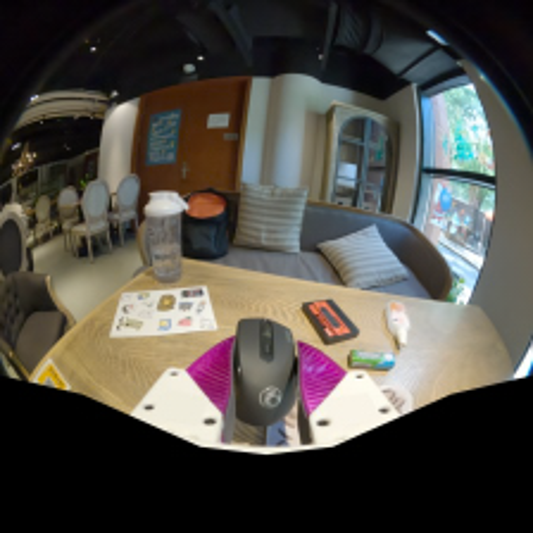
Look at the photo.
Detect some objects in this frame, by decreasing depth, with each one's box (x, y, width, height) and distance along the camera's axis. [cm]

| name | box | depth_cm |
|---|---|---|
| white chair | [109, 174, 31, 71] | 248.7 |
| wooden display cabinet | [321, 102, 79, 112] | 187.0 |
| striped pillow | [233, 183, 74, 69] | 129.7 |
| black bag | [183, 188, 45, 71] | 117.1 |
| striped pillow | [316, 226, 93, 62] | 110.7 |
| grey sofa | [138, 193, 314, 107] | 99.1 |
| black and red cassette tape | [302, 300, 57, 45] | 40.5 |
| clear plastic water bottle | [145, 190, 43, 93] | 40.3 |
| sticker sheet | [109, 286, 108, 52] | 40.2 |
| white glue bottle | [385, 302, 24, 45] | 38.2 |
| green battery | [347, 350, 48, 21] | 30.2 |

